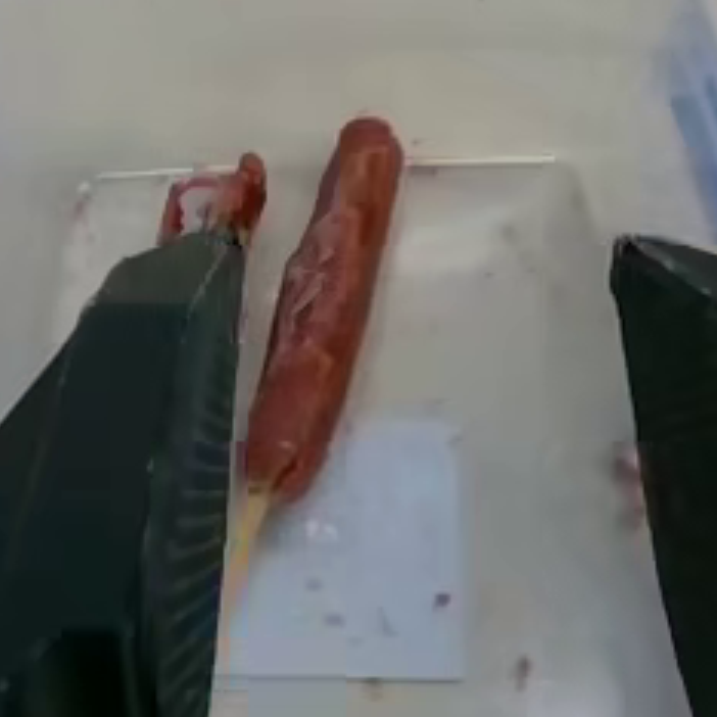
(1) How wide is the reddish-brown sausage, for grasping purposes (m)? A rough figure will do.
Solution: 0.02m
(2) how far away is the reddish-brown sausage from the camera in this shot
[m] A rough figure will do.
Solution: 0.22m
